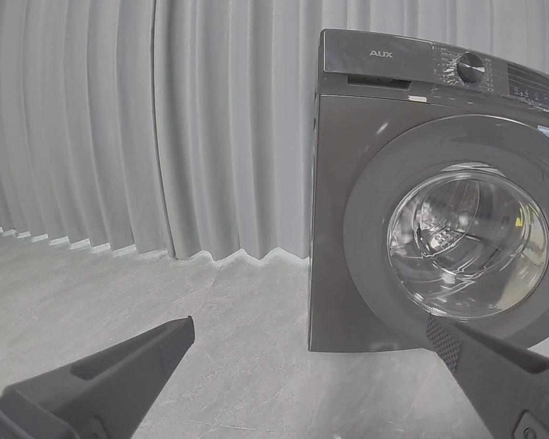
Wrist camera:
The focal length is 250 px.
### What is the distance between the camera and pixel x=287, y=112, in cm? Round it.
It's about 91 cm away.

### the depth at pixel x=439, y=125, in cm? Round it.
39 cm.

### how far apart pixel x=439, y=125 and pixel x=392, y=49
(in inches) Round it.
Just about 7 in.

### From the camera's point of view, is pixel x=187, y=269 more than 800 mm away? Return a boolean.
true

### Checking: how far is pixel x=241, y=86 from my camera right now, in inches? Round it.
That's 35 in.

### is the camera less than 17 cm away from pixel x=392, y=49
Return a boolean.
false

